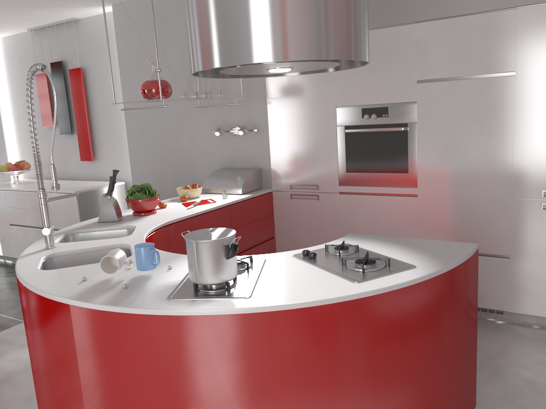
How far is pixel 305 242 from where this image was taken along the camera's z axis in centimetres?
403

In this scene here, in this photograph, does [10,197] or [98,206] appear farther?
[10,197]

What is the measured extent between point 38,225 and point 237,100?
2.60 m

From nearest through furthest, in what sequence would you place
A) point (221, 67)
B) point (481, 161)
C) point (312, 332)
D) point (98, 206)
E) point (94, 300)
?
point (312, 332) → point (94, 300) → point (221, 67) → point (481, 161) → point (98, 206)

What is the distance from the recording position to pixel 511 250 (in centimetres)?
323

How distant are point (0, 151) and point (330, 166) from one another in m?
4.49

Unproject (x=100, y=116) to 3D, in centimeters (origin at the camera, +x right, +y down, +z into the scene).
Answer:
(-186, -95, 531)

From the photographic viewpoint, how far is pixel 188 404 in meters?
1.69

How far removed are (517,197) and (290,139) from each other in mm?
1690

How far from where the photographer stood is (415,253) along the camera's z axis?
2.08 m

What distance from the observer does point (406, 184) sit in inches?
138

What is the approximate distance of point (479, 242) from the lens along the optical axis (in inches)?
131

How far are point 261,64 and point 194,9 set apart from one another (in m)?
0.28

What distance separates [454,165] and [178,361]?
239cm

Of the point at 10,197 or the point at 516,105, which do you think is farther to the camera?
the point at 10,197

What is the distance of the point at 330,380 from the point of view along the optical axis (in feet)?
5.57

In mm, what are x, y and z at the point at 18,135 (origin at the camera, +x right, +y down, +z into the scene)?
(-3176, -867, 6142)

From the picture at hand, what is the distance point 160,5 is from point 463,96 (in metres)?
2.71

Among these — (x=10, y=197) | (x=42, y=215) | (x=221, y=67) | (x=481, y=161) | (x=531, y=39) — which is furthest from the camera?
(x=10, y=197)

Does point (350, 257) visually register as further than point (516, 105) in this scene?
No

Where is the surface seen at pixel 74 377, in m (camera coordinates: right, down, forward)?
(-0.75, 0.65, 1.86)

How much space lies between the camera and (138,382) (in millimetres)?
1720

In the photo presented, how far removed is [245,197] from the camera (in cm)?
377
